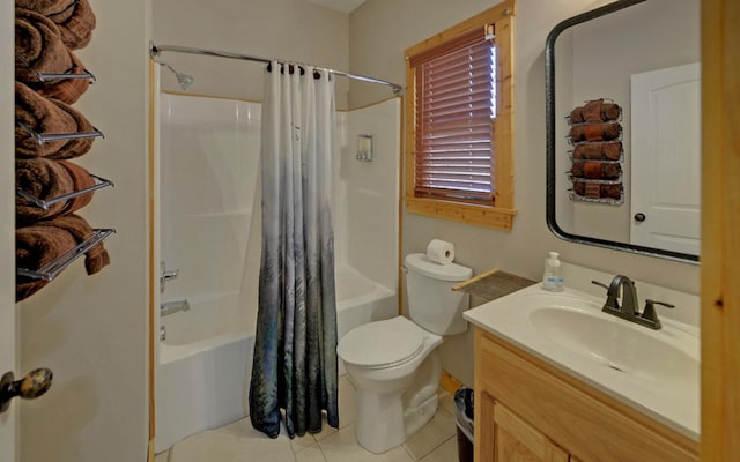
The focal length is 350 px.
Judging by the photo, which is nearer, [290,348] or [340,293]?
[290,348]

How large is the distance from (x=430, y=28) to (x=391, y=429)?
2.16 metres

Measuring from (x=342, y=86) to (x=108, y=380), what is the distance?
2515 millimetres

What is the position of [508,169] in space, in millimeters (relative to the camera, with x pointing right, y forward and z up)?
(647, 1637, 290)

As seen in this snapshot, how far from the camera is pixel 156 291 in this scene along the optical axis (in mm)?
1512

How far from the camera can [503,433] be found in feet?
3.64

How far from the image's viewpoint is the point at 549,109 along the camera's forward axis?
1.45 meters

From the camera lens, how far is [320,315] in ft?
6.05

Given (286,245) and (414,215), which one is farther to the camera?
(414,215)

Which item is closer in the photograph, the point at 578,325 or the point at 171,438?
the point at 578,325

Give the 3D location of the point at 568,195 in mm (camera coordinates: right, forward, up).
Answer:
(816, 1438, 145)

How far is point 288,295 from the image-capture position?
68.4 inches

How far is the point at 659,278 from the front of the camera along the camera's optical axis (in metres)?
1.19

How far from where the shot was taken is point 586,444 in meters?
0.88

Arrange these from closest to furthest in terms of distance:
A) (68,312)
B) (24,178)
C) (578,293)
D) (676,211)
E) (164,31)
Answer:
(24,178) → (68,312) → (676,211) → (578,293) → (164,31)

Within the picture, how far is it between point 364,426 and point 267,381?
1.72 ft

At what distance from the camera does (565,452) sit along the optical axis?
927 millimetres

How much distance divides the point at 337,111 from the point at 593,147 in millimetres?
1950

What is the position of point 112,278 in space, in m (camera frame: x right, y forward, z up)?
(-0.74, 1.01, -0.14)

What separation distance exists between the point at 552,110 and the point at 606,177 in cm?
35

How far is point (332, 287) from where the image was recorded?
1.84 m

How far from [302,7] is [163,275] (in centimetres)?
216

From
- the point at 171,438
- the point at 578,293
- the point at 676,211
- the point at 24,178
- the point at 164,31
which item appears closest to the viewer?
the point at 24,178
